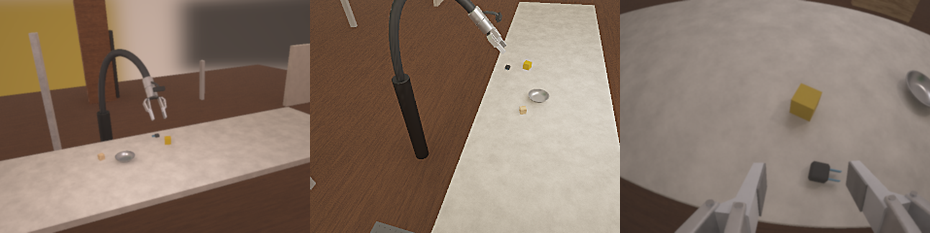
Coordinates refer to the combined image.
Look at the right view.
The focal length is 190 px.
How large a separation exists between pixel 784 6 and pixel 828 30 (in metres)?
0.150

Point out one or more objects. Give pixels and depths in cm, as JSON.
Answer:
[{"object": "charger", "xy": [821, 172], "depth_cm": 21.1}, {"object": "bowl", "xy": [922, 89], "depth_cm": 29.9}, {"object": "cube", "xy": [805, 101], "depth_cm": 24.3}]

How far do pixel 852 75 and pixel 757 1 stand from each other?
350mm

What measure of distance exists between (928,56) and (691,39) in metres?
0.614

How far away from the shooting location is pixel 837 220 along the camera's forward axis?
0.196m

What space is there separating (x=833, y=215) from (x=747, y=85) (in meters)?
0.233

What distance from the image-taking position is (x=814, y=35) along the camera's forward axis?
0.373 m

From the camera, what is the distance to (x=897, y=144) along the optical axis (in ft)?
0.802

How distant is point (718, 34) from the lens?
1.231 ft

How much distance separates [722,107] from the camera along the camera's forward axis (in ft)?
0.911

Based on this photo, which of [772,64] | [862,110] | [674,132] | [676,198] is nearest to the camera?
[676,198]

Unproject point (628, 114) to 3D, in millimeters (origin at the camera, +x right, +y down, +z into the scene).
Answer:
(-274, -4, 272)

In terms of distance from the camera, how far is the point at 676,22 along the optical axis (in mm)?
419

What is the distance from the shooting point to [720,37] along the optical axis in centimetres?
36.8

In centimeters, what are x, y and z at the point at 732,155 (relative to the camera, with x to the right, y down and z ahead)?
(-5.8, 5.2, 24.0)

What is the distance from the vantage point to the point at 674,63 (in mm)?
333

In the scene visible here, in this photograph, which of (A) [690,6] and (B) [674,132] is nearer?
(B) [674,132]

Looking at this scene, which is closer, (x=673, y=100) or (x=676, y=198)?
(x=676, y=198)
